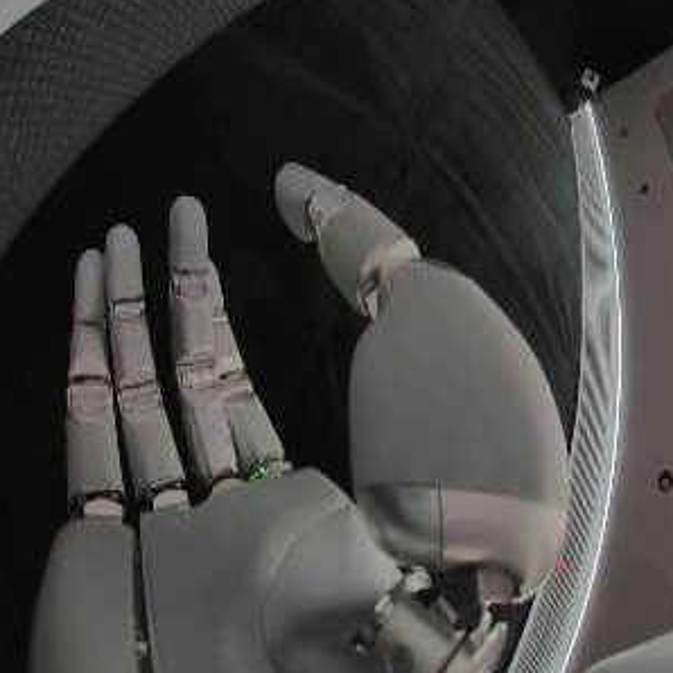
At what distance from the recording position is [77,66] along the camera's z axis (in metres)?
0.120

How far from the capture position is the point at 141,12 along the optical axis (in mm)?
140

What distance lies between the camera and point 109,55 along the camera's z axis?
141 mm

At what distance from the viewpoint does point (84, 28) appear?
10.5cm

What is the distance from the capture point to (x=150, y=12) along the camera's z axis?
14.9 centimetres

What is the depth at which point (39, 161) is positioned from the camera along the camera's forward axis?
13.7 centimetres

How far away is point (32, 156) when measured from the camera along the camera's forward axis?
0.419ft

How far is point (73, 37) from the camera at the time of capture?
0.332 feet
